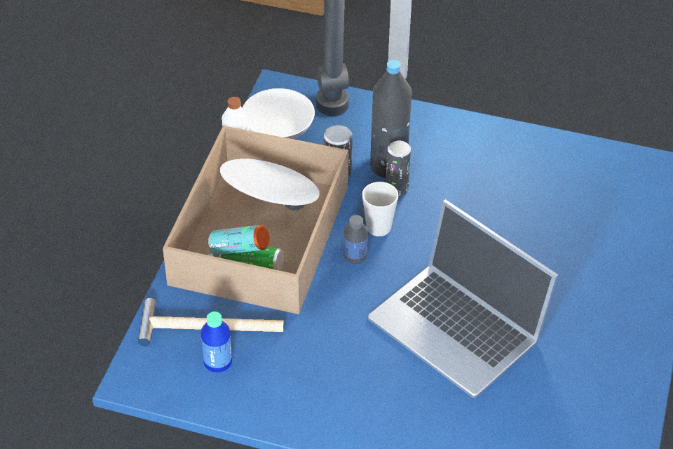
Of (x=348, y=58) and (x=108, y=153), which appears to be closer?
(x=108, y=153)

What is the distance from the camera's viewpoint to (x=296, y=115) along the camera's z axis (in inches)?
133.67

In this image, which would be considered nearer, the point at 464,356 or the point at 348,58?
the point at 464,356

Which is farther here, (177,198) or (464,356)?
(177,198)

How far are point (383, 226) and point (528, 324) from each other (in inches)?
16.17

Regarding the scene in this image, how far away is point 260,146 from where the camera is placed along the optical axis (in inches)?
126.64

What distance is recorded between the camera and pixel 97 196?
13.499 feet

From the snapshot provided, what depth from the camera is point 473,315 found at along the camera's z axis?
2.964 metres

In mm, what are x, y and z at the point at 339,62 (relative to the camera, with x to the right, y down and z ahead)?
(8, -386, 3312)

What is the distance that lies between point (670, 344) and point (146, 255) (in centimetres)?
162.0

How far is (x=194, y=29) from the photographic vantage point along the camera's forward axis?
4655mm

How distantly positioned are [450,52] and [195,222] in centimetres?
171.8

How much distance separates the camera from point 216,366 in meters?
2.855

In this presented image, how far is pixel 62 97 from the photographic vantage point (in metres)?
4.416

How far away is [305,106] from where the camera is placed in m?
3.380

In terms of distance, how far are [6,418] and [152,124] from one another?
3.771 ft

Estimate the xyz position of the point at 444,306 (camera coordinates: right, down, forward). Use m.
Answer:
(0.233, 0.175, 2.981)
